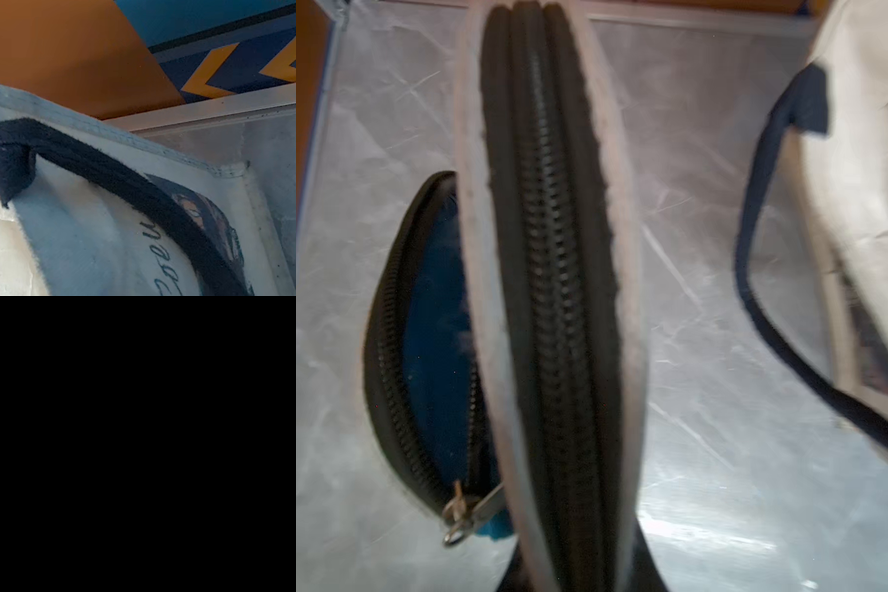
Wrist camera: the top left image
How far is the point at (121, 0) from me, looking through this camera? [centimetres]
In camera coordinates, the point at (121, 0) has a depth of 37.6 cm.
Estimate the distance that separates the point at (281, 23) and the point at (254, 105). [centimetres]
The vector from the point at (281, 23) to the point at (254, 105) has a length of 8.1 cm.
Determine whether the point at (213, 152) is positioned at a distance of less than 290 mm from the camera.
No
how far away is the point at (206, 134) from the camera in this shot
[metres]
In camera coordinates, the point at (206, 134) has a depth of 0.443 m.
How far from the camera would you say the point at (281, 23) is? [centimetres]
The point at (281, 23) is at a depth of 38.6 cm.
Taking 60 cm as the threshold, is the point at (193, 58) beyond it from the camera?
No
